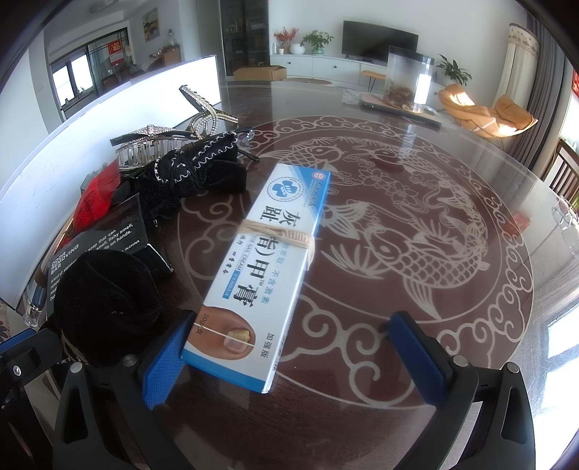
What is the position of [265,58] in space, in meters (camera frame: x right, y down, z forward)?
(-0.393, -2.643, 2.236)

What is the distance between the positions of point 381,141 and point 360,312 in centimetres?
22.0

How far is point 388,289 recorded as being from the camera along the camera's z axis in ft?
0.41

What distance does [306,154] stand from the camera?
212 mm

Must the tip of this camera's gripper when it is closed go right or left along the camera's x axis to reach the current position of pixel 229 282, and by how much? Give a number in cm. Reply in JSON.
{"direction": "left", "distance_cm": 3.2}

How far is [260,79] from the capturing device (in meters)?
2.16

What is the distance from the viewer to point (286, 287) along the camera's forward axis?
0.10m

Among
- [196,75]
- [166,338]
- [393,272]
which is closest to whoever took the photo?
[166,338]

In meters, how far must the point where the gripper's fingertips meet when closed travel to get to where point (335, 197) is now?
0.09

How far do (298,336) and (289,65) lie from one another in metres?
3.18

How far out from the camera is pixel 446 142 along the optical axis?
0.27 meters

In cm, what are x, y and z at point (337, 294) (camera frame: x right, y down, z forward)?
(2.5, 2.7, 12.5)

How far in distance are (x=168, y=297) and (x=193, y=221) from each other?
0.210 feet

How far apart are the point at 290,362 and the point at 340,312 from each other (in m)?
0.04

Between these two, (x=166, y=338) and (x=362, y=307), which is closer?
(x=166, y=338)

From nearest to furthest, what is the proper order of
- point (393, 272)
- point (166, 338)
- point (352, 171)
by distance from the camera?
point (166, 338), point (393, 272), point (352, 171)

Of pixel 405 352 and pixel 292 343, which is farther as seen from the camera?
pixel 292 343

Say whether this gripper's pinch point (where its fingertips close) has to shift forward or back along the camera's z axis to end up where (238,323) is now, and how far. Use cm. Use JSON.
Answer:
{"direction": "back", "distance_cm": 3.8}

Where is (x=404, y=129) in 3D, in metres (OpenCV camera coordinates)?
(0.167, -0.179, 0.272)

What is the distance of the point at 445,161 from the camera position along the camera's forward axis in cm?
22.4

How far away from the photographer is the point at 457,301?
0.386 feet

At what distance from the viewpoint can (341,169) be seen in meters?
0.20

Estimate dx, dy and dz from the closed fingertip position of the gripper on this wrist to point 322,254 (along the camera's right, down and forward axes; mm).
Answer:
(17, -32, 12)

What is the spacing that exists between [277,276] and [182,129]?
0.31 metres

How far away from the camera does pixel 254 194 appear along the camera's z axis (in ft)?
0.57

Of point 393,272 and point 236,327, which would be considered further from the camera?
point 393,272
